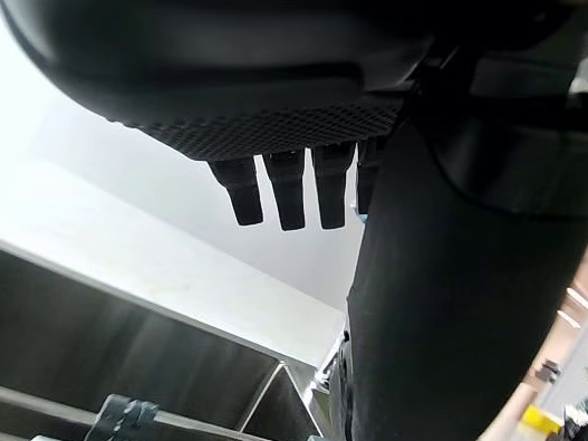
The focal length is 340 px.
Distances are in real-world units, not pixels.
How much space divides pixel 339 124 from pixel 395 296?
39 mm

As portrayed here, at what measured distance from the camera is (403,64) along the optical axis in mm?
53

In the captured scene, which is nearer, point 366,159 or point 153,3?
point 153,3

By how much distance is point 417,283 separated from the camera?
0.203ft

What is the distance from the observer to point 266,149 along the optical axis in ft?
0.275

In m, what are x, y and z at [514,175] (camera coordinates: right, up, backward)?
(0.032, 0.006, -0.047)

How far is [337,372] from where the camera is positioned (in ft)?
0.340

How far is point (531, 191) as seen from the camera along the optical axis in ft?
0.158

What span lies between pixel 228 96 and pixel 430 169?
0.118 ft

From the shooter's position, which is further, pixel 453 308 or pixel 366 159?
pixel 366 159

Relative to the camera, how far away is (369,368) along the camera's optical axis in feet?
0.270

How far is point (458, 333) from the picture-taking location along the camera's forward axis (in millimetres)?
62

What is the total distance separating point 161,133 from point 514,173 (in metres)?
0.063

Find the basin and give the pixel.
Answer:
(75, 341)

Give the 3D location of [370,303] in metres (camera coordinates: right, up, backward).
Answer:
(0.018, -0.019, -0.076)

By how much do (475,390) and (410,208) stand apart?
4.3 centimetres

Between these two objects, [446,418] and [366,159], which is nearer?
[446,418]

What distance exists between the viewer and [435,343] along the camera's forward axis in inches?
2.57
